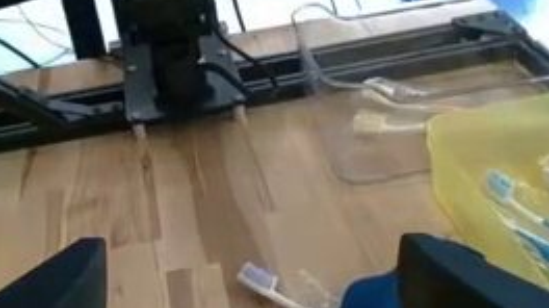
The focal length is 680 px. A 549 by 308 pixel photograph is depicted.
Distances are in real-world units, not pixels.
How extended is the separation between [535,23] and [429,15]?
12.1cm

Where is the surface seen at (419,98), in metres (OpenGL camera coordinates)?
(0.142, 0.056, -0.695)

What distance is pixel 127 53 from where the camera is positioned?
2.565 ft

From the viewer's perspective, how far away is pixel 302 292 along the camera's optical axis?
0.51 m

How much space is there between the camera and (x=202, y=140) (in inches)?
26.97

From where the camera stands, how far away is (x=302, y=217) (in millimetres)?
580

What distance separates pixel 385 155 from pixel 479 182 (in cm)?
9.0

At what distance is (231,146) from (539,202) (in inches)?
11.08

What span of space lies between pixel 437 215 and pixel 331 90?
8.02 inches

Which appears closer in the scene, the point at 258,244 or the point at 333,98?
the point at 258,244

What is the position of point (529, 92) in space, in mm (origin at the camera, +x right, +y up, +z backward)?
(252, 62, -704)

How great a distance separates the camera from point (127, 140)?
696mm

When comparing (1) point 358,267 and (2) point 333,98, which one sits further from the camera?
(2) point 333,98

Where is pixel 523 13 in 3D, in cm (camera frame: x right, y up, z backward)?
(28.3, 16.2, -80.9)

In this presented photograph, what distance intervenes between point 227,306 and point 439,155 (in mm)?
206

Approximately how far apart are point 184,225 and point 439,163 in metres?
0.22

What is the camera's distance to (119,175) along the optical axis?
2.115 feet

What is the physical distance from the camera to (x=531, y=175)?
1.908ft

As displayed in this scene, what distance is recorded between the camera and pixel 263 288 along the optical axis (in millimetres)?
506

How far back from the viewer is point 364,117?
26.77 inches
